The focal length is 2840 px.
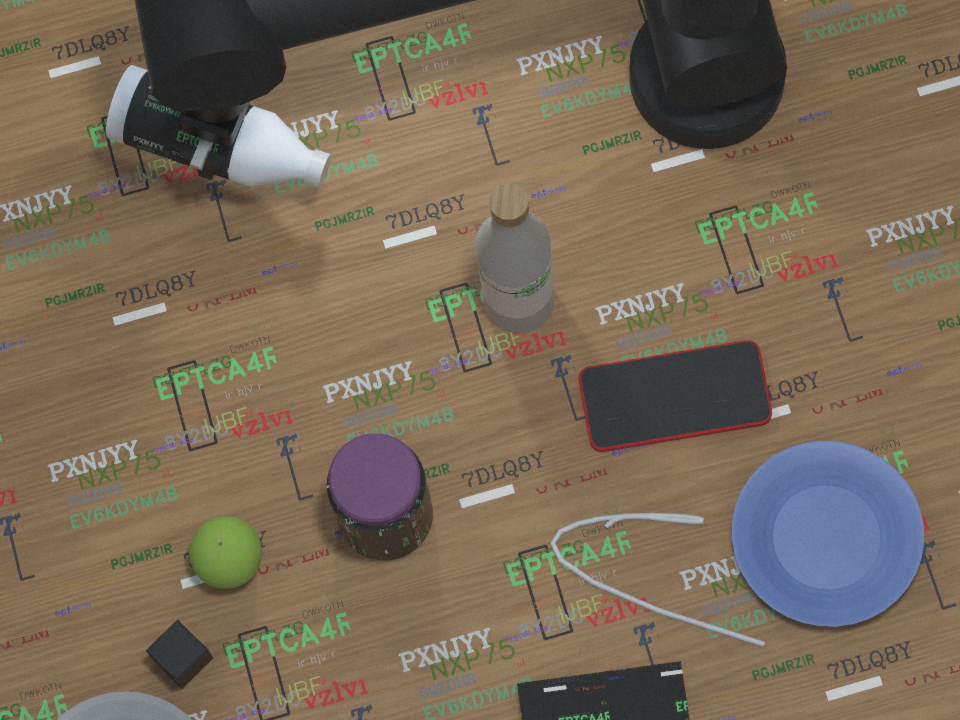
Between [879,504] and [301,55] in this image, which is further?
[301,55]

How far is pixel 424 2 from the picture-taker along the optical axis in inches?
83.48

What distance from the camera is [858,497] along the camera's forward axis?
2.34 metres

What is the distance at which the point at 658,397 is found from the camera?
237.2cm

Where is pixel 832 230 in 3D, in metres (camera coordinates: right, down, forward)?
(0.300, -0.110, 2.419)

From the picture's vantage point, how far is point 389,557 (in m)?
2.33

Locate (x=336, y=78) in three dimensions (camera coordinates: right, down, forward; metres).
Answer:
(-0.126, -0.246, 2.485)

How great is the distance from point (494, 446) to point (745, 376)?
0.22 m

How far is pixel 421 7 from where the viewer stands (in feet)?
6.97

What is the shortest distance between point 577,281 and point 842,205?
23.6 centimetres

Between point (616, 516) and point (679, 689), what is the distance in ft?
0.51

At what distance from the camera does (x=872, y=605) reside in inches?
90.57

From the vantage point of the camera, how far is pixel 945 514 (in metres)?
2.34

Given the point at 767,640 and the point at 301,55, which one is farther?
the point at 301,55

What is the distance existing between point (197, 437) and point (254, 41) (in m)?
0.42

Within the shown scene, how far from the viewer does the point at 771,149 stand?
2445 millimetres

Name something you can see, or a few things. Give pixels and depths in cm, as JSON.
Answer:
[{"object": "jar", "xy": [380, 496], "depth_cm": 224.0}, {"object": "bottle", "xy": [241, 162], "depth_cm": 234.4}]
